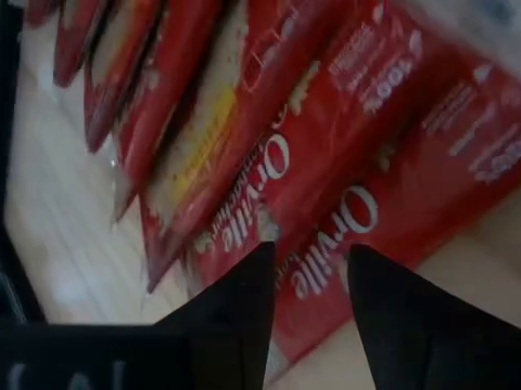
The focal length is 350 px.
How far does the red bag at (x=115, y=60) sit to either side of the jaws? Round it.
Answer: My estimate is 0.10 m left.
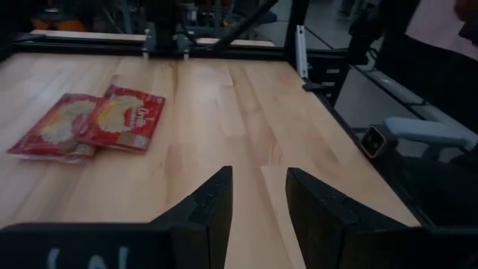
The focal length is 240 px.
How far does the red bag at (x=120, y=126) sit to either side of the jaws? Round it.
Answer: My estimate is 0.20 m left.
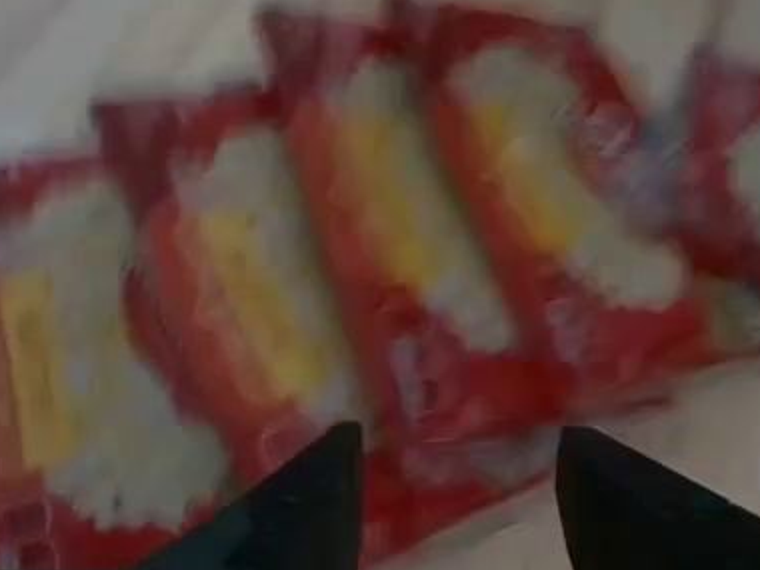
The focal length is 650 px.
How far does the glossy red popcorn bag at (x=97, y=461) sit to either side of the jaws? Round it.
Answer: My estimate is 0.10 m left.
